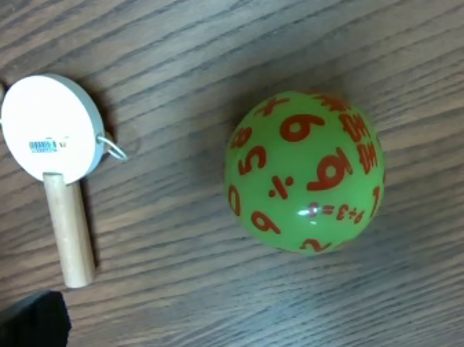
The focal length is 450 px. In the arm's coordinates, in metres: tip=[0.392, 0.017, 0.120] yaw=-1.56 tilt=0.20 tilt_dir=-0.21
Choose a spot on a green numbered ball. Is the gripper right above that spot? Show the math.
Green numbered ball: pixel (306, 156)
Going straight down, the gripper lands at: (265, 210)
Gap right in the picture ≈ 0.014 m
Gap up in the picture ≈ 0.020 m
Picture right, in the arm's axes = (cos(yaw), sin(yaw)) = (cos(-1.56), sin(-1.56)) = (0.011, -1.000)
Picture up, in the arm's axes = (-sin(yaw), cos(yaw)) = (1.000, 0.011)
Move = gap right × picture right + gap up × picture up = 0.014 × (0.011, -1.000) + 0.020 × (1.000, 0.011) = (0.020, -0.014) m
Goal = tip + move = (0.392, 0.017) + (0.020, -0.014) = (0.412, 0.003) m
Length of the move = √(0.020² + (-0.014)²) = 0.024 m
Lined up (within 0.02 m)? 0.024 ≥ 0.02, so no
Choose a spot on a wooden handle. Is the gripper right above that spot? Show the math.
Wooden handle: pixel (64, 194)
Going straight down, the gripper lands at: (265, 210)
Gap right in the picture ≈ -0.092 m
Gap up in the picture ≈ -0.010 m, ignoring height (the point only appears above the landing spot because of the viewpoint)
Picture right, in the arm's axes = (cos(yaw), sin(yaw)) = (cos(-1.56), sin(-1.56)) = (0.011, -1.000)
Picture up, in the arm's axes = (-sin(yaw), cos(yaw)) = (1.000, 0.011)
Move = gap right × picture right + gap up × picture up = -0.092 × (0.011, -1.000) + (-0.010) × (1.000, 0.011) = (-0.011, 0.092) m
Goal = tip + move = (0.392, 0.017) + (-0.011, 0.092) = (0.381, 0.109) m
Length of the move = √((-0.011)² + 0.092²) = 0.093 m
Lined up (within 0.02 m)? 0.093 ≥ 0.02, so no
